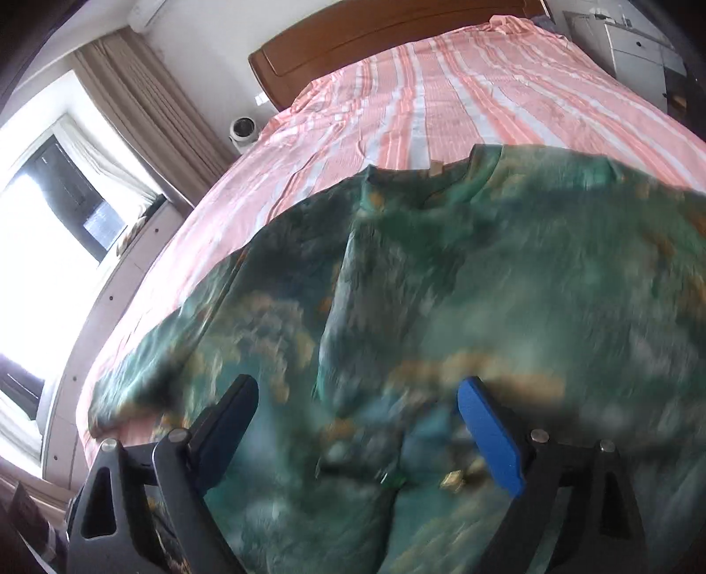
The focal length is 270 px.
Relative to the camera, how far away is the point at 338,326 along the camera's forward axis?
0.551 feet

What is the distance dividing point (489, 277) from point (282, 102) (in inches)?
74.14

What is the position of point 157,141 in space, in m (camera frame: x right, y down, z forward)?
(-1.436, -1.153, 1.311)

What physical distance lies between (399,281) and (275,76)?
1.86m

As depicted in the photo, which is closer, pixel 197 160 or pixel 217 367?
pixel 217 367

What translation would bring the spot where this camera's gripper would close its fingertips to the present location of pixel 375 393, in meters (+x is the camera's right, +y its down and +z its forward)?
(0.010, 0.016, 0.020)

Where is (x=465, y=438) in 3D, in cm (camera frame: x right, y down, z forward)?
(5.3, 6.6, 11.3)

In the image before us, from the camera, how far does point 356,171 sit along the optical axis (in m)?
0.39

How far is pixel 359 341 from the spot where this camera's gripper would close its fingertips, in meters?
0.04

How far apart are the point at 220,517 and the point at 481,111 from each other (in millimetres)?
666

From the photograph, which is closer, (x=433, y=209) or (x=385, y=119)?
(x=433, y=209)

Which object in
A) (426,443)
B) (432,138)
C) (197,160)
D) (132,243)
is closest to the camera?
(426,443)

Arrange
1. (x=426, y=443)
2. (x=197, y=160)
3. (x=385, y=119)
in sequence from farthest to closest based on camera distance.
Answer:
1. (x=197, y=160)
2. (x=385, y=119)
3. (x=426, y=443)

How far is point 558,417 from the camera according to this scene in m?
0.10

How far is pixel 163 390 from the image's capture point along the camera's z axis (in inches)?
9.08

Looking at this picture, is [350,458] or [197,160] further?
[197,160]

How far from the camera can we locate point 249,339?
21.6 centimetres

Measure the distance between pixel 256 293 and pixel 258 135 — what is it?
194.3 cm

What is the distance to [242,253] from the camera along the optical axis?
1.015ft

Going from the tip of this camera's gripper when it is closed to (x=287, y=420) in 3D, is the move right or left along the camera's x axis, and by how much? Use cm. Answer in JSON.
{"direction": "left", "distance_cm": 4.5}

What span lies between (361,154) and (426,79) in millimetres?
628

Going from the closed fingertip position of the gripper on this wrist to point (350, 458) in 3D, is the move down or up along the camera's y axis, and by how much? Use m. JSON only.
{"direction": "down", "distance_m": 0.048}

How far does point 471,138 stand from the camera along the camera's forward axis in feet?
1.10

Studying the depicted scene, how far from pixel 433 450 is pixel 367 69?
4.690ft

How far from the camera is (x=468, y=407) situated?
3.96 inches

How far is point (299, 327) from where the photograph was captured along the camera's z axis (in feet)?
0.68

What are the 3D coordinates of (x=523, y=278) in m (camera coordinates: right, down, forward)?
(0.107, -0.014, 0.151)
